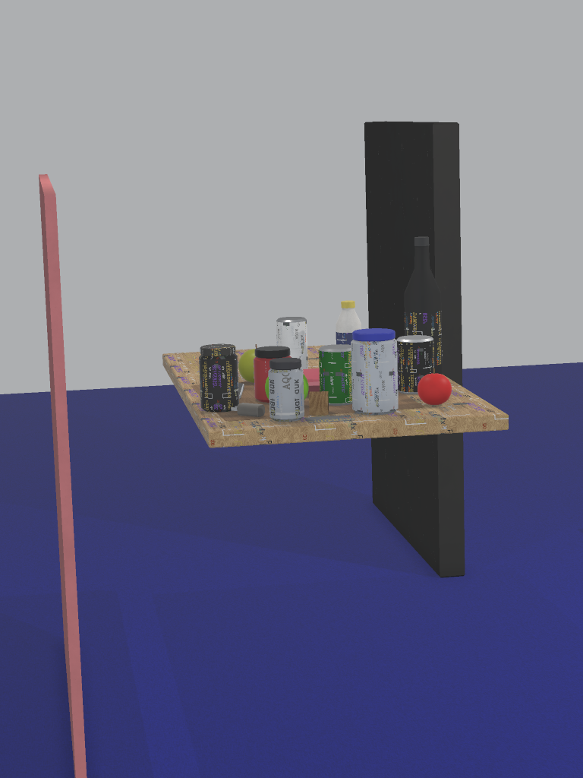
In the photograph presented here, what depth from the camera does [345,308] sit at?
3.548 m

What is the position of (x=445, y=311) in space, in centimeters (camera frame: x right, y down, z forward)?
(40.7, -20.6, 441.0)

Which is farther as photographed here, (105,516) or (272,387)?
(105,516)

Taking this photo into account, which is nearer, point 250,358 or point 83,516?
point 250,358

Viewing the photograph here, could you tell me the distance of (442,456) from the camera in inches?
176.11

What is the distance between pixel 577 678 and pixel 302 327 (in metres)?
0.997

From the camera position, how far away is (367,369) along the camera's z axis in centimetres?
309.3

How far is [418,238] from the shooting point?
11.150ft

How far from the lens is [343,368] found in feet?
10.519

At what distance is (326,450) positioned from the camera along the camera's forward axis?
6262mm

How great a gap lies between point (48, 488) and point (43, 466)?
0.363m

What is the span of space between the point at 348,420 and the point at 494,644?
3.663ft

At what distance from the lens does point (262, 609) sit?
4.292 metres

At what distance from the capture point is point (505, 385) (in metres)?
7.565

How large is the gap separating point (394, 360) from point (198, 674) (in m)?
1.078

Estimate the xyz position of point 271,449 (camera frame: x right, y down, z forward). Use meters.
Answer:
(-0.076, 0.228, 6.307)
